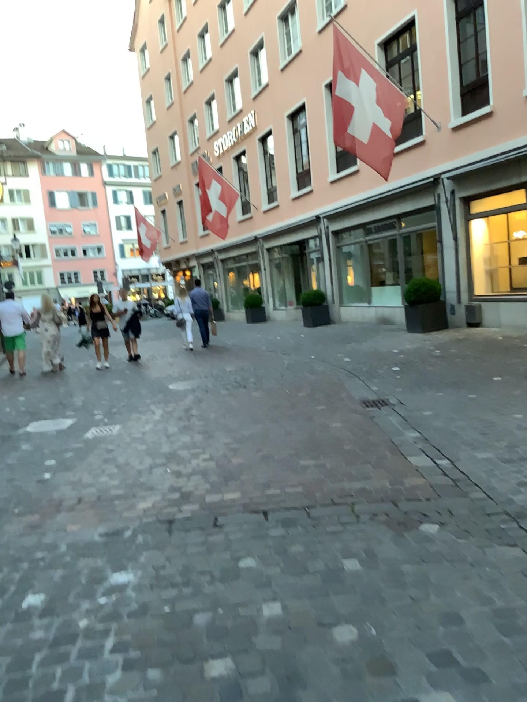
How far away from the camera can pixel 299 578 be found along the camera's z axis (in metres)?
2.52

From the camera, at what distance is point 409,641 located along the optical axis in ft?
6.64

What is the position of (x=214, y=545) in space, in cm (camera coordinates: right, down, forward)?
(-24, 102, 294)

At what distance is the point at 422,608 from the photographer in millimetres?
2219

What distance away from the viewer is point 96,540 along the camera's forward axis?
3.16 meters

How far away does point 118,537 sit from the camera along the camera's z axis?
10.4 ft

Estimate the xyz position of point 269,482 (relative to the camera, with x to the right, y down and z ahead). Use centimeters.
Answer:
(4, 91, 383)

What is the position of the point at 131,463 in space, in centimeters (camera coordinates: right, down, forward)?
(-103, 95, 462)

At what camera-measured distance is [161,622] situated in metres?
2.27

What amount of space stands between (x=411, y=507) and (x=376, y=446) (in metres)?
1.18

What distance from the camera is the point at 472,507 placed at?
3176 mm

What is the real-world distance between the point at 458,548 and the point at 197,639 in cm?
129

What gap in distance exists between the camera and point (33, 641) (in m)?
2.24

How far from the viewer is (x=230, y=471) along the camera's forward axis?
414 cm

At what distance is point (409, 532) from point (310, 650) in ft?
3.52

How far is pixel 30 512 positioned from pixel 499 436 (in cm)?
334
